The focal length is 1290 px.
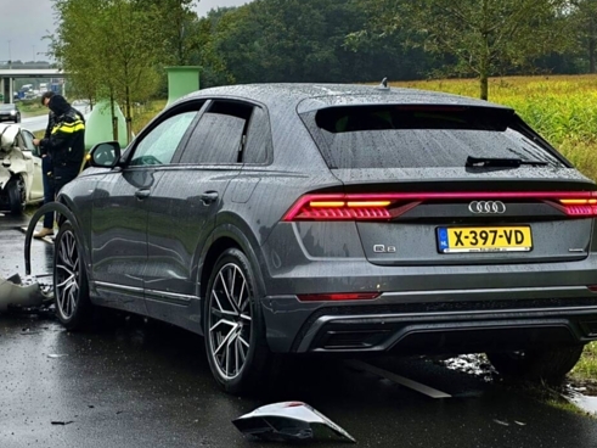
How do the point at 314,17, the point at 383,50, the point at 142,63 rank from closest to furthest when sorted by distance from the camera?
the point at 383,50 → the point at 142,63 → the point at 314,17

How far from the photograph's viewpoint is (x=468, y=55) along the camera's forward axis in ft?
56.7

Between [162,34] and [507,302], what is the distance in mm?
24359

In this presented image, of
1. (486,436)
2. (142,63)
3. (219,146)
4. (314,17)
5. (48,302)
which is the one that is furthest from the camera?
(314,17)

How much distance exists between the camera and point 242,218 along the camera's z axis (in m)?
6.90

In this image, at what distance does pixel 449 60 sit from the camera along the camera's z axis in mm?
19257

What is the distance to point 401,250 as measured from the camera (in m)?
6.39

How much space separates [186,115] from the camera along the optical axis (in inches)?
334

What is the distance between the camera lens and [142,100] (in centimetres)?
3701

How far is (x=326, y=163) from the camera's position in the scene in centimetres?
657

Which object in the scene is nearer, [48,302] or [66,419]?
[66,419]

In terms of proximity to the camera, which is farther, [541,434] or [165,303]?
[165,303]

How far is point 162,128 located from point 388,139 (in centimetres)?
243

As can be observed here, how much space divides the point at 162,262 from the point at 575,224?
8.60 feet

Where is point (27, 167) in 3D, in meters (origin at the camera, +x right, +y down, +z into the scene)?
(-4.53, -0.95, 21.65)

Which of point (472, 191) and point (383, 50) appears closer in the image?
point (472, 191)

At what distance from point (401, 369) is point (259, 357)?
1624 millimetres

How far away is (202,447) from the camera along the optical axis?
614 centimetres

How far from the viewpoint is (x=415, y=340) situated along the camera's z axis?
636 cm

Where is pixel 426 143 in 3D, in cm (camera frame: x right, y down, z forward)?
(68, -43, 680)

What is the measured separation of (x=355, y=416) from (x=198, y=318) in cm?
124

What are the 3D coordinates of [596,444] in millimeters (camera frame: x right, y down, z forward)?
(1426, 1057, 6155)

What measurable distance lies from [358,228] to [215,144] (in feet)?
5.47
